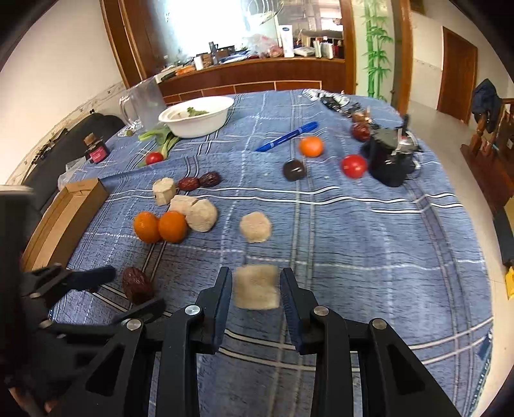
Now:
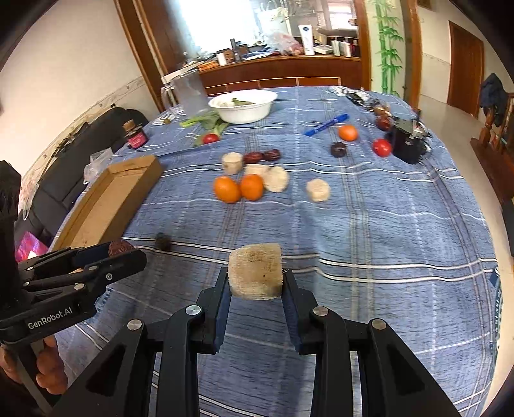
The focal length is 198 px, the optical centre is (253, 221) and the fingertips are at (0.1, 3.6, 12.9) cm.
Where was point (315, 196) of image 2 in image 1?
[249, 237]
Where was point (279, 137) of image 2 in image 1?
[224, 156]
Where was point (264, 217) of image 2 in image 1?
[181, 267]
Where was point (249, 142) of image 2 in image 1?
[190, 163]
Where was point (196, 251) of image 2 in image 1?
[116, 298]
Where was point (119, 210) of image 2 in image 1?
[63, 238]
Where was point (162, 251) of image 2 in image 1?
[91, 292]
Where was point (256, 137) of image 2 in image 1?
[198, 157]
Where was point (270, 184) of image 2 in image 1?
[193, 222]
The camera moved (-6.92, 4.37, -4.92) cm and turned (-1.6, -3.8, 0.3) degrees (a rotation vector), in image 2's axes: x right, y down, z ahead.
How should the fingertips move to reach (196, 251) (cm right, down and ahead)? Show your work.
Match in image 1: (116, 298)
Lens distortion: too large to triangulate
Estimated depth ≈ 22.3 cm
Right of the camera ≈ -6.7 cm
Down from the camera ≈ 3.6 cm
From the fingertips = (right, down, depth) - fingertips = (-6.7, 3.6, 22.3) - (0.1, 3.6, 12.9) = (-6.8, 0.0, 9.4) cm
Between the fingers? no
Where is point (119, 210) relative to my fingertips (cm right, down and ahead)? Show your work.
Match in image 1: (63, 238)
Lens distortion: too large to triangulate
Estimated depth ≈ 26.0 cm
Right of the camera ≈ -21.2 cm
Down from the camera ≈ -1.6 cm
From the fingertips = (right, down, depth) - fingertips = (-21.2, -1.6, 26.0) - (0.1, 3.6, 12.9) = (-21.3, -5.2, 13.1) cm
Between the fingers? no
